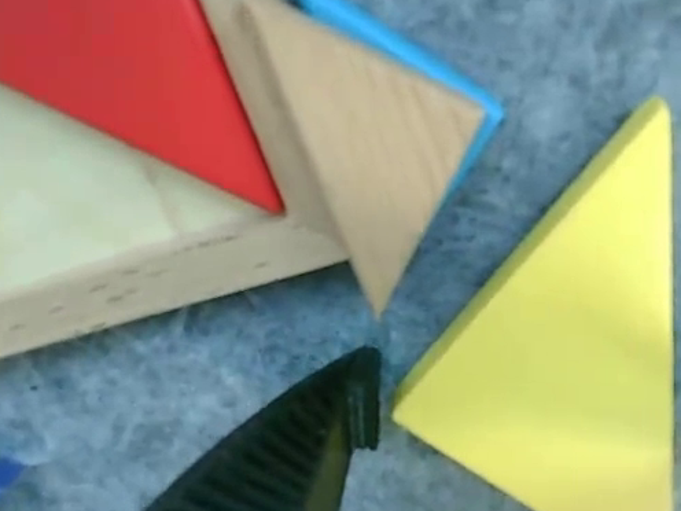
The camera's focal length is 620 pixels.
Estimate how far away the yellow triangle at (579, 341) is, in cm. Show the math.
Real size ≈ 3.9 cm
Edge pixels: (438, 341), (672, 341)
Size in the image = 672 - 438 = 234 px
Distance from the camera = focal length * real size / size in the image = 620 * 3.9 / 234 = 10.3 cm
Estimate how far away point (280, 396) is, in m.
0.10
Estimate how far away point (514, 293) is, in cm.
10.1
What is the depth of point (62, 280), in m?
0.10
